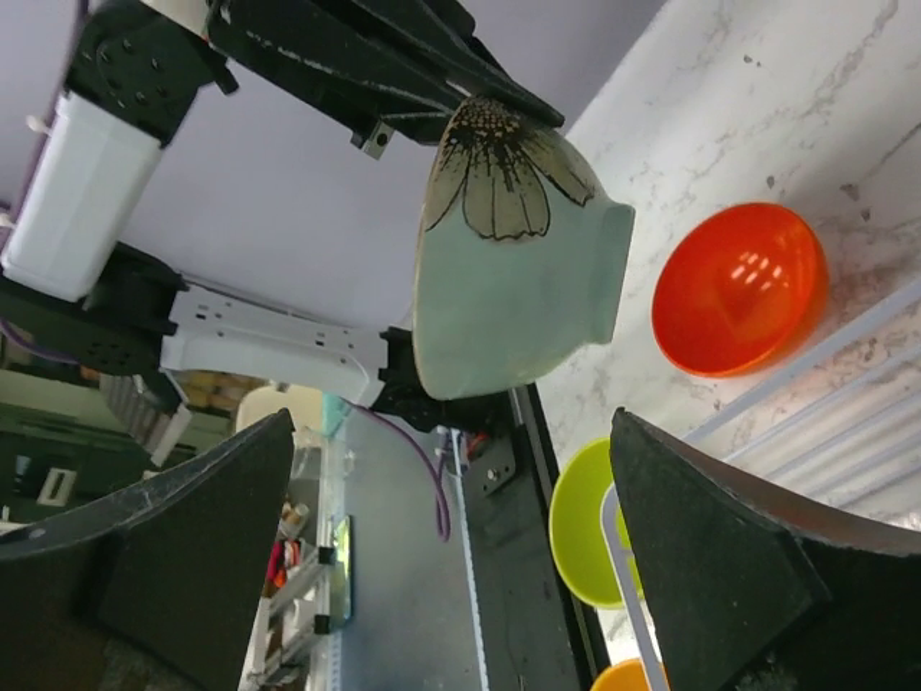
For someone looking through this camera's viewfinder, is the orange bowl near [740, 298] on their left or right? Right
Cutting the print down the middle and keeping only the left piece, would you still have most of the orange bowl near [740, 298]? No
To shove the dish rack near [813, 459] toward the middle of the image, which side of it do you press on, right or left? Right
